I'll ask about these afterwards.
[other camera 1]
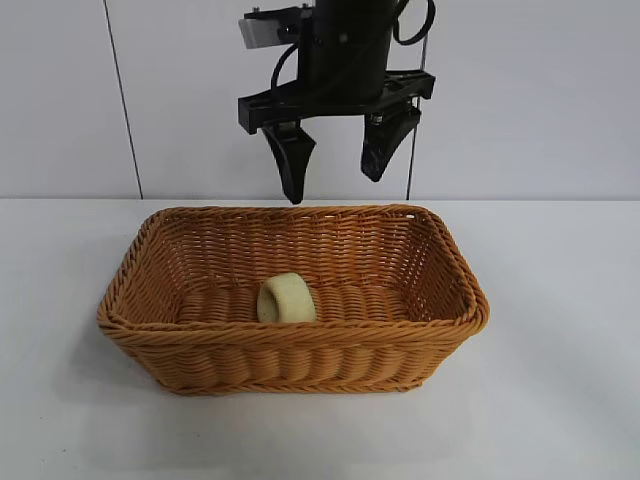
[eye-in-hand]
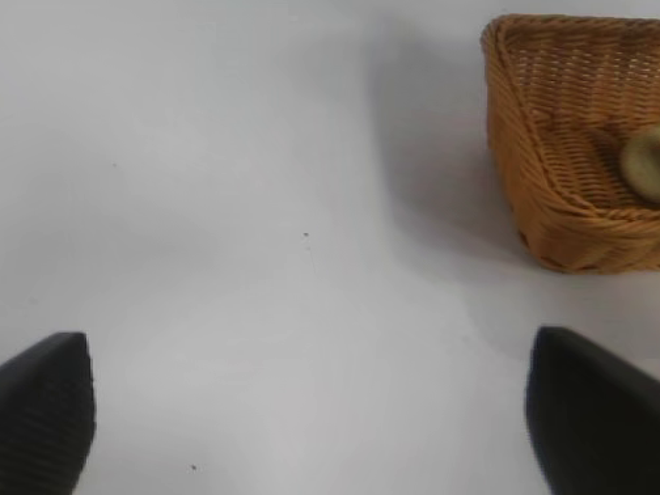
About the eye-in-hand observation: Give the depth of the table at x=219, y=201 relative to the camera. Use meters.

Roughly 0.466 metres from the viewpoint.

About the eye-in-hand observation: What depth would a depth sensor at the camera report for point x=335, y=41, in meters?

Approximately 0.593 metres.

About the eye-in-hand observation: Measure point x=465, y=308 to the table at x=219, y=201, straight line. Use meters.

The distance is about 0.180 metres.

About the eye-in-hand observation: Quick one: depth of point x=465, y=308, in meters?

About 0.428 metres from the camera.

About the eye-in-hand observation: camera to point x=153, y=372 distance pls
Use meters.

About 0.380 metres from the camera.

